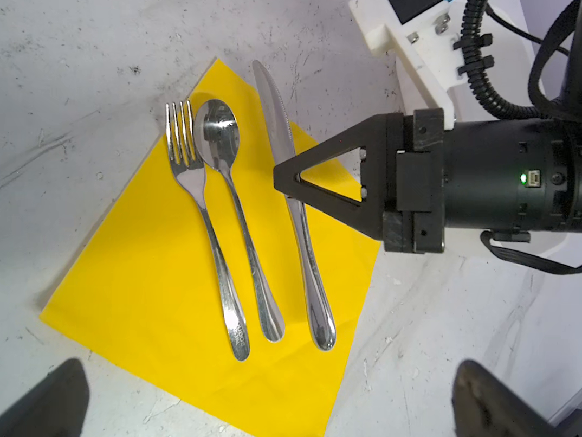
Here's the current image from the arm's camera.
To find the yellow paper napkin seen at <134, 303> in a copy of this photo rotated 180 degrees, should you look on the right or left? right
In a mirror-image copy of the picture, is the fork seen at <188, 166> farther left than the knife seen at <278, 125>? no
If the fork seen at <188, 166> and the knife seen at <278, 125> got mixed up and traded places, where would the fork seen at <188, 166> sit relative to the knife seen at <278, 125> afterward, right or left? right
